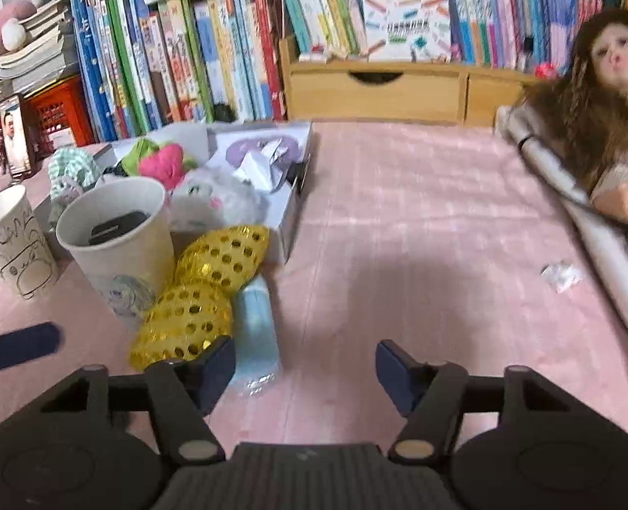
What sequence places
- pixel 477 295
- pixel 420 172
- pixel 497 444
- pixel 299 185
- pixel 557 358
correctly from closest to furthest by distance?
1. pixel 497 444
2. pixel 557 358
3. pixel 477 295
4. pixel 299 185
5. pixel 420 172

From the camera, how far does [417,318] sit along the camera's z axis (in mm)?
229

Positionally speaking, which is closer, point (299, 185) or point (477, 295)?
point (477, 295)

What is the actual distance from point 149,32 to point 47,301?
1.466 ft

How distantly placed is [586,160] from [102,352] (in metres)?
0.413

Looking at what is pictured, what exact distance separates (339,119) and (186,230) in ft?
1.015

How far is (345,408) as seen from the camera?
187mm

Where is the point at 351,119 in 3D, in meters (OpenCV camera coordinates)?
(0.052, -0.189, 0.491)

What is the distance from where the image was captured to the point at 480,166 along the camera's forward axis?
0.371 meters

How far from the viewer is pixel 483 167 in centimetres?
36.8

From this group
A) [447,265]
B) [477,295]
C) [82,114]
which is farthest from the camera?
[82,114]

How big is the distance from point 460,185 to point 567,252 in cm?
12.7

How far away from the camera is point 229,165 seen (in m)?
0.415

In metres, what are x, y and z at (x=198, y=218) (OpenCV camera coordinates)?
(-0.089, -0.028, 0.277)

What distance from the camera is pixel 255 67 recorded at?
513 millimetres

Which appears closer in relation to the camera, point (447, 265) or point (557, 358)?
point (557, 358)

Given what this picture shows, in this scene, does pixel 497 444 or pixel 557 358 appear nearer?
pixel 497 444

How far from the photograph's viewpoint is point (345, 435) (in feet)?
0.574

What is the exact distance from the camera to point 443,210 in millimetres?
313

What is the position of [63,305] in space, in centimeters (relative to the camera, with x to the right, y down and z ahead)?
(-21.2, 4.3, 26.2)

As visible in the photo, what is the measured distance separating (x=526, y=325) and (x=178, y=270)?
22.7cm

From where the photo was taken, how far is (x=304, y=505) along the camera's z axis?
43mm

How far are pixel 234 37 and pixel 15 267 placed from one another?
1.433ft
